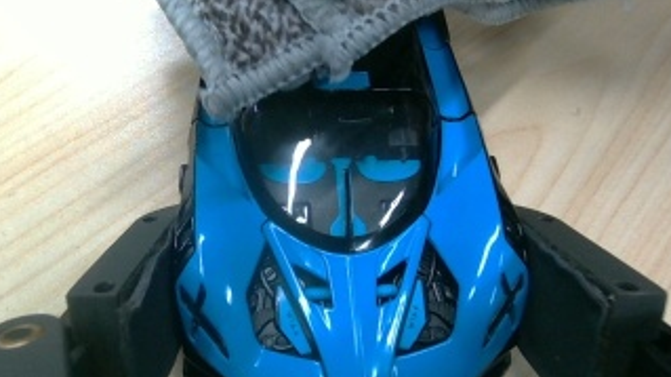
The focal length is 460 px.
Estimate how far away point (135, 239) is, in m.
0.078
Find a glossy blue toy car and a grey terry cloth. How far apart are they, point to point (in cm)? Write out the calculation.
Glossy blue toy car: pixel (352, 272), depth ≈ 7.6 cm
Grey terry cloth: pixel (278, 15), depth ≈ 7.7 cm
Gap in the image plane ≈ 4.5 cm
Depth gap = 7.7 − 7.6 = 0.1 cm
Straight-line distance = √(gap in the image plane² + depth gap²) = √(4.5² + 0.1²) = 4.5 cm
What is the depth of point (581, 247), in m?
0.074
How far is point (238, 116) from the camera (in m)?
0.088
